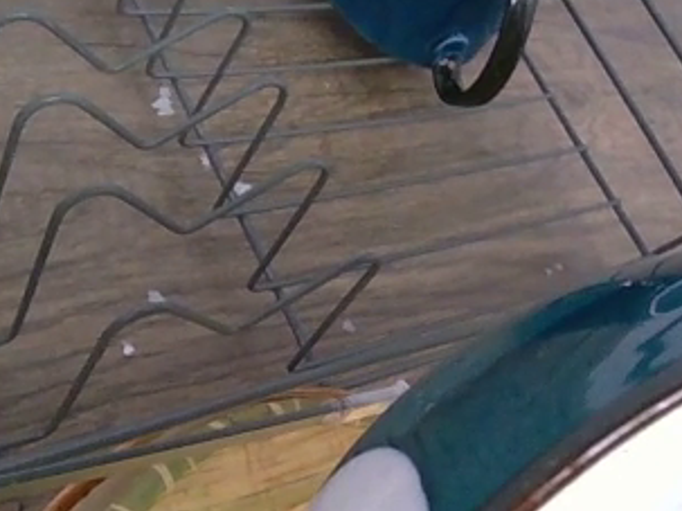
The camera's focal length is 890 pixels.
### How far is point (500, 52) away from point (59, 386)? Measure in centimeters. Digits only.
21.2

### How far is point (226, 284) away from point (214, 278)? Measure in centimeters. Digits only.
0.5

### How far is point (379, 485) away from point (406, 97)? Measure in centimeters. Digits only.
35.5

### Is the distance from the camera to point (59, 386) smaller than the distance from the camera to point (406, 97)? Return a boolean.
True

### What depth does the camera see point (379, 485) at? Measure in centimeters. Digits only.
7.6

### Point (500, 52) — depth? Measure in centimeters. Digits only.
35.8

